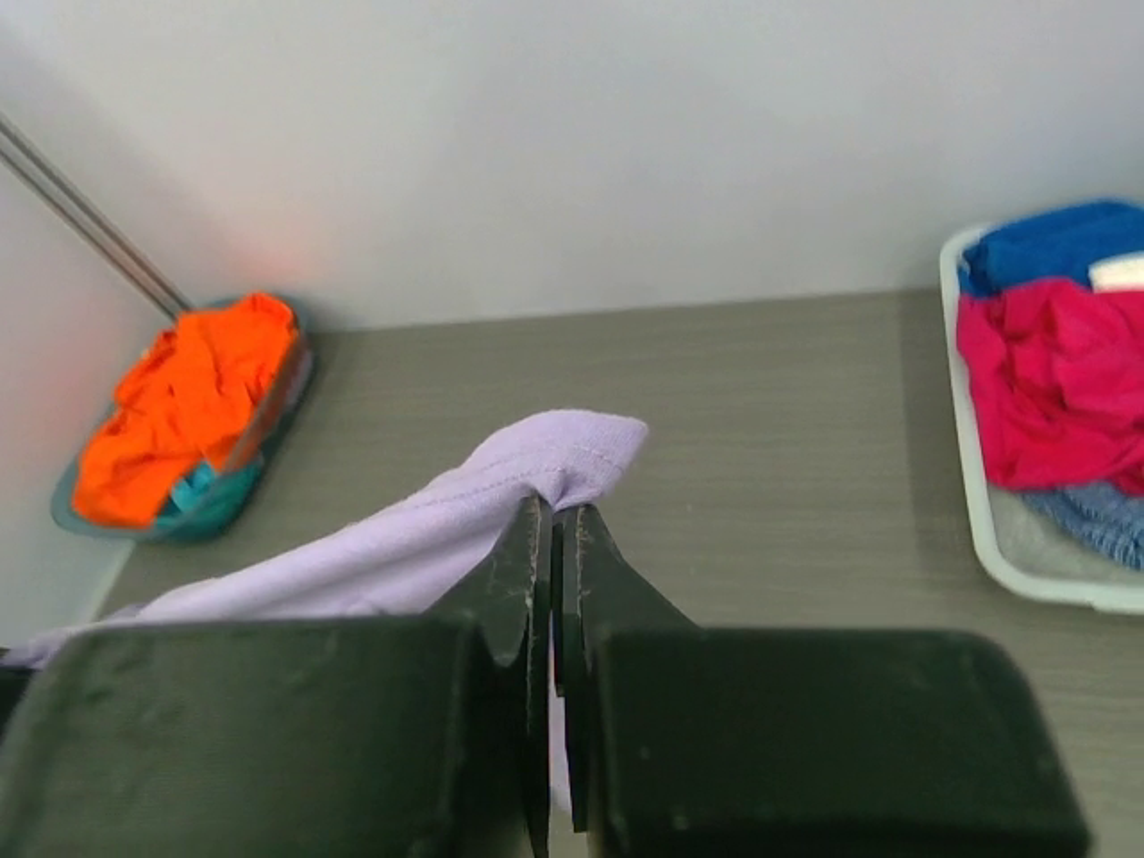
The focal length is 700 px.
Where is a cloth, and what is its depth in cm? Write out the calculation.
Location: (188, 401)
Opposite edges: (127, 525), (249, 294)
Apparent size = sqrt((249 - 127)**2 + (525 - 294)**2) = 261 px
True size ~ 32.5 cm
Depth = focal length * true size / apparent size = 700 * 32.5 / 261 = 87.2 cm
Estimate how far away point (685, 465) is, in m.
0.69
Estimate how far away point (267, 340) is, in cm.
86.2
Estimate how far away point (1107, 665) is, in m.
0.49
